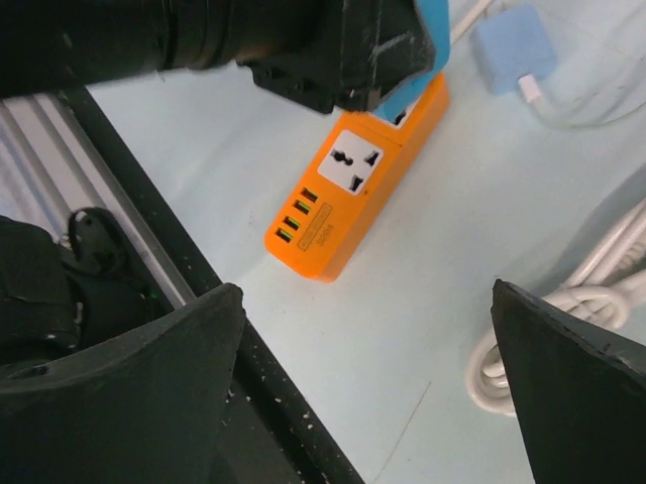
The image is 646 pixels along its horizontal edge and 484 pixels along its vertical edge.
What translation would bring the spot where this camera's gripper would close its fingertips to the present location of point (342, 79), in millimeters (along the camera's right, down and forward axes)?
(-8, -79, 14)

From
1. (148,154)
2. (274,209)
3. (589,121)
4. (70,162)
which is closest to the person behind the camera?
(589,121)

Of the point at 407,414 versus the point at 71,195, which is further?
the point at 71,195

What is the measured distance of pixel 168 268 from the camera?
0.354 meters

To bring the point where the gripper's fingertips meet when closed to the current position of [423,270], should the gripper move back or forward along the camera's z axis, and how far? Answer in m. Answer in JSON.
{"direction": "forward", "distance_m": 0.137}

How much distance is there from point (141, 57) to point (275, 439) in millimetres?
254

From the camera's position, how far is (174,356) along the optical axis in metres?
0.101

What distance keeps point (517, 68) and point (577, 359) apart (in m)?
0.232

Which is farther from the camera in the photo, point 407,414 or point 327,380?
point 327,380

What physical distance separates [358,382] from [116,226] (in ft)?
0.791

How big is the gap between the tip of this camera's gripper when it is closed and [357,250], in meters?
0.157

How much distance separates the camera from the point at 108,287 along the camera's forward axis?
31.7 centimetres

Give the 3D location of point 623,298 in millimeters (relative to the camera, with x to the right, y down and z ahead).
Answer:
(160, 30, 215)

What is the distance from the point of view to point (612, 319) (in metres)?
0.218

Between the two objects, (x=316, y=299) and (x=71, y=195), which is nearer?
(x=316, y=299)

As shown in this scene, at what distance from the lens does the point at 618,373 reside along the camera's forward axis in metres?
0.070

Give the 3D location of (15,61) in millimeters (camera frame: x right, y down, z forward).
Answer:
(-68, -41, 104)

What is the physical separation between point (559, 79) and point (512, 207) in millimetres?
94

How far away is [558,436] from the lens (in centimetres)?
9.4

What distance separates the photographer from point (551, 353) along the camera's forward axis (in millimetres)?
97

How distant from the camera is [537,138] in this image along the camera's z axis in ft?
0.901

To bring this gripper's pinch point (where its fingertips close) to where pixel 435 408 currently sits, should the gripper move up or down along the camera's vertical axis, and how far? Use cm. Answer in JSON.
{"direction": "down", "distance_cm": 8.8}

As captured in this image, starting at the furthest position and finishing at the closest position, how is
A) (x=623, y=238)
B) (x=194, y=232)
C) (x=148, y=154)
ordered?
(x=148, y=154) > (x=194, y=232) > (x=623, y=238)

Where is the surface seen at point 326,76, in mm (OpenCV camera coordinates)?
(2, -63, 166)

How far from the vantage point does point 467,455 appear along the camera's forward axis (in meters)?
0.255

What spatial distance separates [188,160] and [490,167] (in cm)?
24.2
